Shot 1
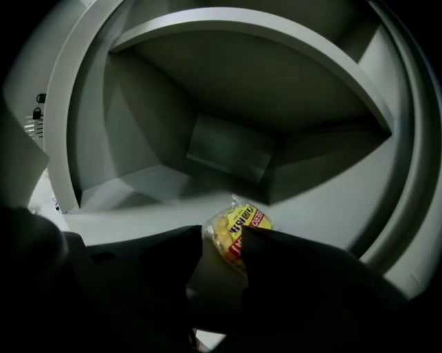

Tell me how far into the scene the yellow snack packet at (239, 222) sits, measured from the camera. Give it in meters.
0.118 metres
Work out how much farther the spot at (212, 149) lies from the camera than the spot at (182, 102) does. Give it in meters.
0.160 metres
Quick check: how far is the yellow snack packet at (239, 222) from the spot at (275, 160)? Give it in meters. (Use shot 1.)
0.283 metres
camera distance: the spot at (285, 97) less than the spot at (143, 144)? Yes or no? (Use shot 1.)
yes
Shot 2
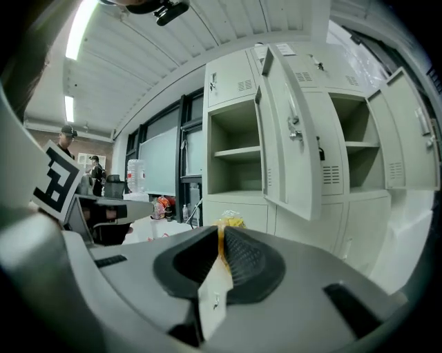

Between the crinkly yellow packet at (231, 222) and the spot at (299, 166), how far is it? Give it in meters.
0.160 metres
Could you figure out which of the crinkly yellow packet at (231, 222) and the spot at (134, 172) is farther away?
the spot at (134, 172)
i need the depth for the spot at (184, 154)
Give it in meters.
1.536 metres
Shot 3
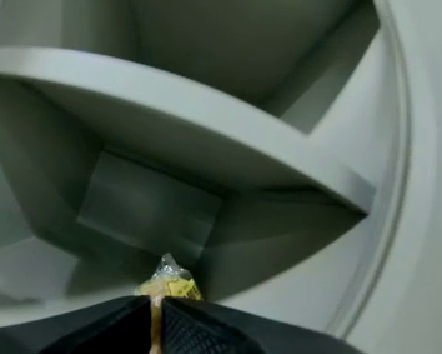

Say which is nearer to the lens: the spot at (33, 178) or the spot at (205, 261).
the spot at (33, 178)
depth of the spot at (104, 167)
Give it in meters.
0.391 metres
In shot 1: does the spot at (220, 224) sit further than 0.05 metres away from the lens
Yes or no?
yes
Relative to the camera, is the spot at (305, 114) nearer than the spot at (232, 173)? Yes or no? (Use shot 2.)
yes
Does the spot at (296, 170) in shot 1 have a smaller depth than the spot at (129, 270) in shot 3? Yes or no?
yes
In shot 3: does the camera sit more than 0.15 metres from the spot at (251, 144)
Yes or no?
no
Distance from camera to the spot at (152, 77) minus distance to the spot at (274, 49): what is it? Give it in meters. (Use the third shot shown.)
-0.209 metres
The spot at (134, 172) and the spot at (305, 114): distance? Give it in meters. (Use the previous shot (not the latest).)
1.662 metres
